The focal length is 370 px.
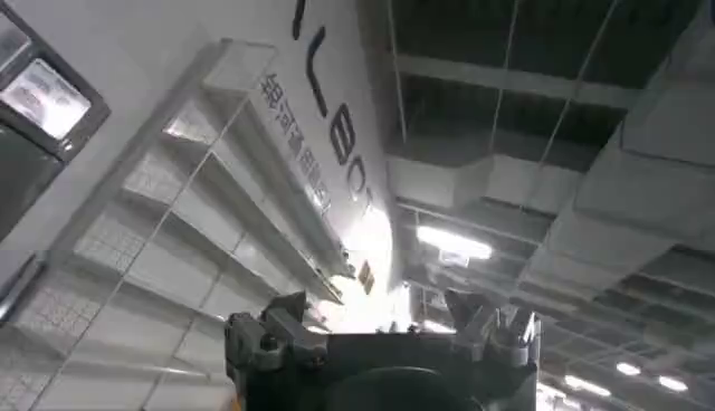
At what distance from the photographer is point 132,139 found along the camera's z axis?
5.785ft

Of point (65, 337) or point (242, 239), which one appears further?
point (242, 239)

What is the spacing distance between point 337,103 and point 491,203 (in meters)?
3.789

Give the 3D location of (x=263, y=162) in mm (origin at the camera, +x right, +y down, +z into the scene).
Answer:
(-675, -344, 2529)

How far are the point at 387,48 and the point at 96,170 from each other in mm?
3380

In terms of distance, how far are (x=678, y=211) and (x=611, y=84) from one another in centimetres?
159.1

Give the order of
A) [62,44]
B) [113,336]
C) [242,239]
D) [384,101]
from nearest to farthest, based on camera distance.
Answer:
[62,44], [113,336], [242,239], [384,101]

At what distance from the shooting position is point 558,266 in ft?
19.757

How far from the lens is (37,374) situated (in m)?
1.585

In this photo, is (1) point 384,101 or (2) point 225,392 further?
(1) point 384,101

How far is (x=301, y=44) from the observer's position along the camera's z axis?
2729 millimetres

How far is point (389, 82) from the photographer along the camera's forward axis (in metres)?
4.593

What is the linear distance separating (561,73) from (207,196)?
3264 millimetres

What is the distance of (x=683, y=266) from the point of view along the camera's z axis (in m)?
5.241

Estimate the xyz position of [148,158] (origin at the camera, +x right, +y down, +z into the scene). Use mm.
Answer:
(-1056, -270, 1813)

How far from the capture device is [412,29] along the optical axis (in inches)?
161.36

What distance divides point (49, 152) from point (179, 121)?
1.396 m

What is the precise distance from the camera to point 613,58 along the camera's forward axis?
3.273 metres

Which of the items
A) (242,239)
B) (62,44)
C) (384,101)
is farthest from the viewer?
(384,101)

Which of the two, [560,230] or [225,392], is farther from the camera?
[560,230]

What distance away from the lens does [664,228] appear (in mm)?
4060

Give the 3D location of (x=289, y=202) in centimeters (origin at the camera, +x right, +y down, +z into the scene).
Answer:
(-60.2, -8.5, 310.4)

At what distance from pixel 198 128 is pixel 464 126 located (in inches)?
159.81
